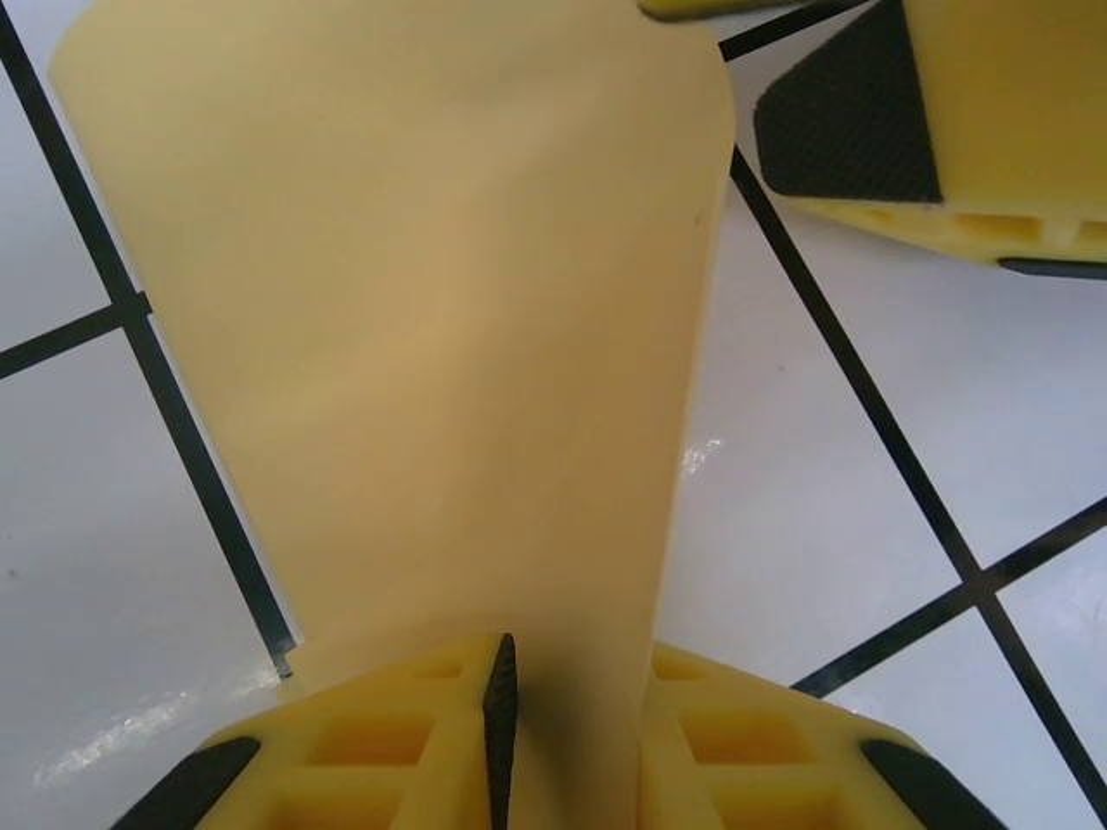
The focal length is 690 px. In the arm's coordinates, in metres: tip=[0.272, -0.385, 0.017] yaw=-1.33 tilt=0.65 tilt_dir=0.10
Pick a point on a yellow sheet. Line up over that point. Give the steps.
Yellow sheet: pixel (415, 310)
Spot straight below the gripper: (554, 658)
Offset right in the picture ≈ -0.022 m
Offset up in the picture ≈ 0.053 m
Picture right, in the arm's axes = (cos(yaw), sin(yaw)) = (cos(-1.33), sin(-1.33)) = (0.238, -0.971)
Picture up, in the arm's axes = (-sin(yaw), cos(yaw)) = (0.971, 0.238)
Move = offset right × picture right + offset up × picture up = -0.022 × (0.238, -0.971) + 0.053 × (0.971, 0.238) = (0.046, 0.034) m
Target = tip + move = (0.272, -0.385) + (0.046, 0.034) = (0.318, -0.351) m
Length of the move = √(0.046² + 0.034²) = 0.057 m
Lined up to begin with (within 0.02 m)? 0.057 ≥ 0.02, so no
